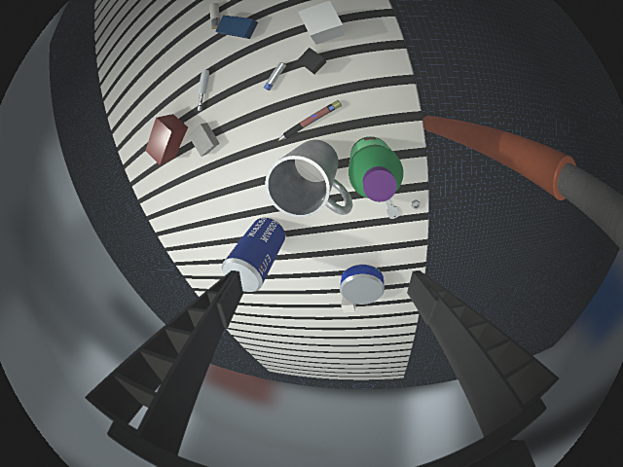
How far does the nut at (418, 206) lie from the point of view of this shot, in centimeters? Return JSON.
=> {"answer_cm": 29.3}
What's the depth of the mug at (306, 181) in this frame, in centimeters? Return JSON.
=> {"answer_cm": 30.2}
Estimate how far from the lens the pen at (311, 120) is. Use centimeters. Return JSON.
=> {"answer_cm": 25.2}
